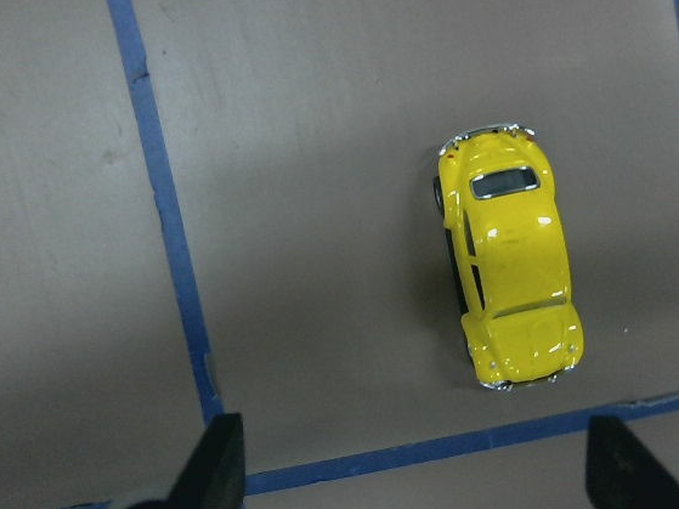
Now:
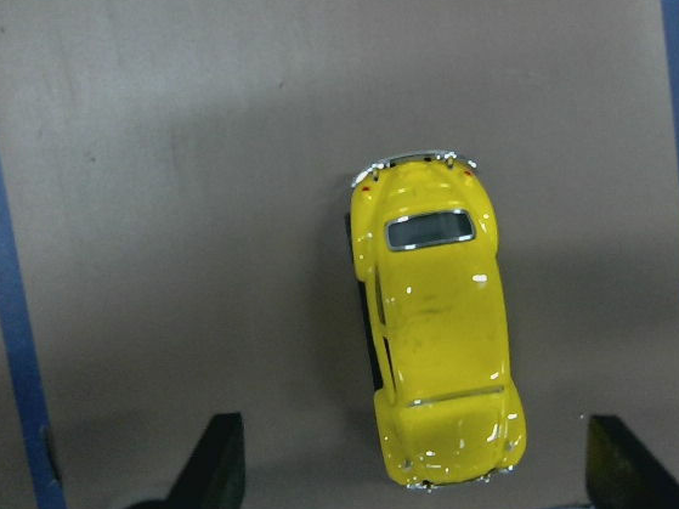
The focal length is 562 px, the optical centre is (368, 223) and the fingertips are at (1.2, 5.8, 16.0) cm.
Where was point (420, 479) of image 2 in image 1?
[503, 378]
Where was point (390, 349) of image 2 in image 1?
[480, 273]
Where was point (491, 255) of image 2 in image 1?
[551, 199]
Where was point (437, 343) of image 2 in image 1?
[516, 266]
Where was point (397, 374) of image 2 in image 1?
[486, 294]
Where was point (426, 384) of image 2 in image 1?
[508, 298]
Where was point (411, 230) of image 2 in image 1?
[489, 184]
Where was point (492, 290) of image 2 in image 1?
[555, 227]
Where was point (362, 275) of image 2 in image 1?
[452, 222]
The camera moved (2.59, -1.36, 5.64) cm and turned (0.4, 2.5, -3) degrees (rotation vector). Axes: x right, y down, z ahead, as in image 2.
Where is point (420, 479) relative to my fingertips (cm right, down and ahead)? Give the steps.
Match in image 1: (503, 378)
Lens distortion: small
Corrected for the turn = (503, 378) rotated by (-0.4, -2.5, 3) degrees = (469, 387)
Parallax in y = 387 - 479 = -92 px
Pixels from centre = 387 - 223 = 164 px
Depth = (focal length · move down - pixels from centre · move ahead) / parallax = (562 · (-1.36) - 164 · 5.64) / (-92) = (-764.32 - 924.96) / (-92) = -1689.28 / (-92) = 18.4 cm
Right of the camera = (x - centre x) · depth / focal length = (420 - 368) · 18.4 / 562 = 1.7 cm
Down from the camera = (y - centre y) · depth / focal length = (479 - 223) · 18.4 / 562 = 8.4 cm
Offset = (right, down, depth) - fingertips = (1.7, 8.4, 18.4) - (1.2, 5.8, 16.0) = (0.5, 2.6, 2.4) cm
Between the fingers? no
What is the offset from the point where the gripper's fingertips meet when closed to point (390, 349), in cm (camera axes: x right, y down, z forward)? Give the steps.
Match in image 1: (480, 273)
Lens distortion: small
Corrected for the turn = (480, 273) rotated by (-0.4, -2.5, 3) degrees = (452, 282)
Parallax in y = 282 - 349 = -67 px
Pixels from centre = 282 - 223 = 59 px
Depth = (focal length · move down - pixels from centre · move ahead) / parallax = (562 · (-1.36) - 59 · 5.64) / (-67) = (-764.32 - 332.76) / (-67) = -1097.08 / (-67) = 16.4 cm
Right of the camera = (x - centre x) · depth / focal length = (390 - 368) · 16.4 / 562 = 0.6 cm
Down from the camera = (y - centre y) · depth / focal length = (349 - 223) · 16.4 / 562 = 3.7 cm
Offset = (right, down, depth) - fingertips = (0.6, 3.7, 16.4) - (1.2, 5.8, 16.0) = (-0.6, -2.1, 0.4) cm
Between the fingers? no
